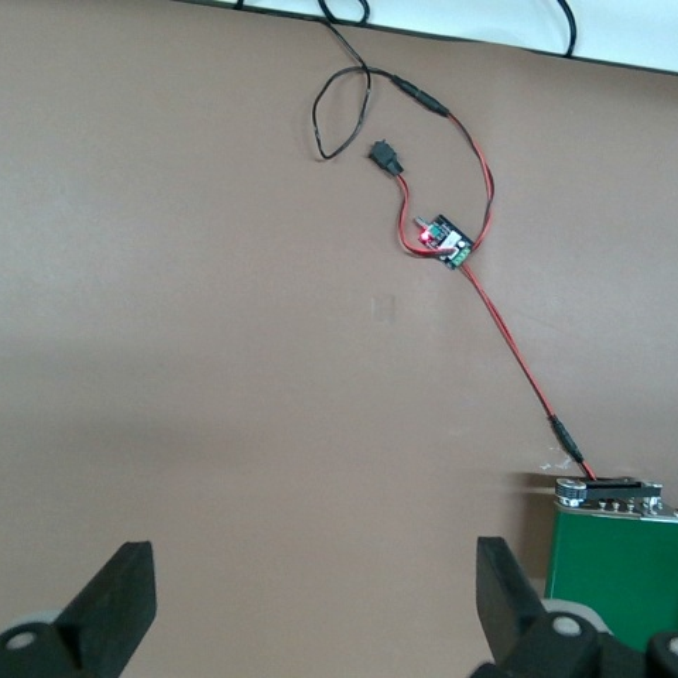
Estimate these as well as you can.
Q1. What forward advance puts the fingertips level with the small circuit board at [441, 233]? (in cm)
A1. 41.4 cm

Q2. In the wrist-mounted camera's picture, how far above or below the tool's aim does the small circuit board at [441, 233] appear? (in cm)
A2. up 14.1 cm

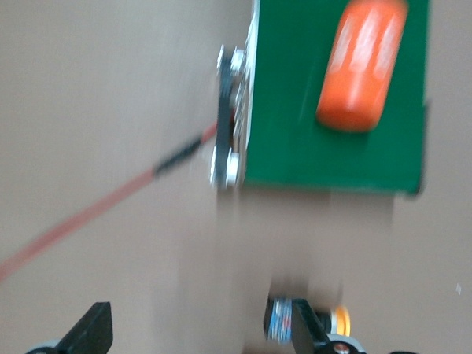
Q3. What forward advance puts the fingertips level with the orange cylinder at [357, 80]? (in cm)
A3. 6.9 cm

Q4. In the wrist-mounted camera's picture, how far above or below the tool's aim does the orange cylinder at [357, 80] appear? (in cm)
A4. up 13.8 cm

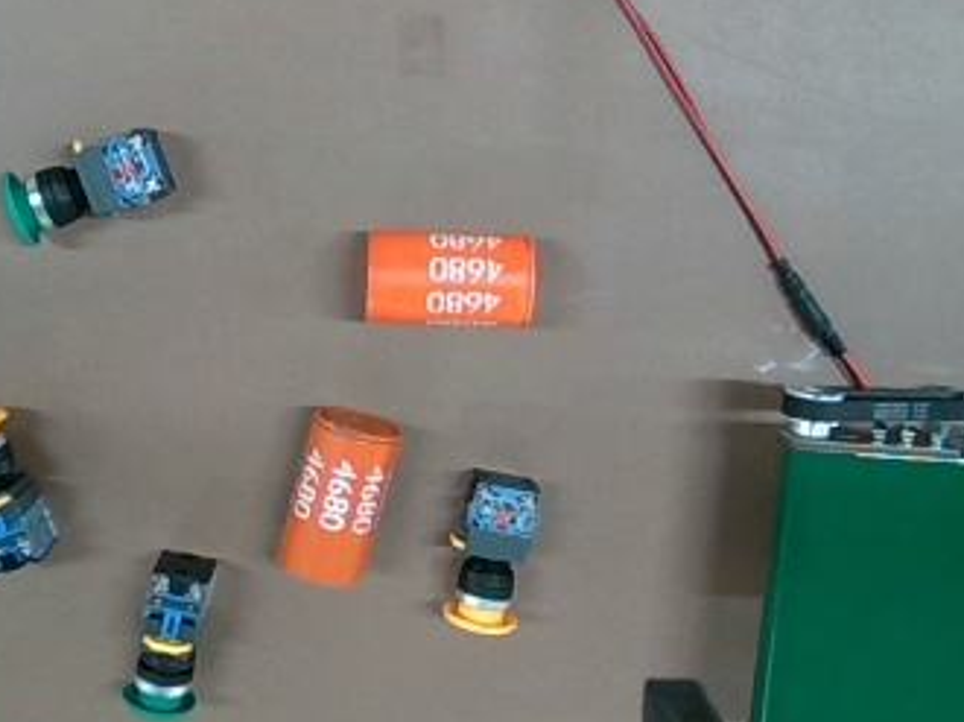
Q5. What forward advance puts the fingertips level with the orange cylinder at [352, 454]? (in cm)
A5. 38.4 cm

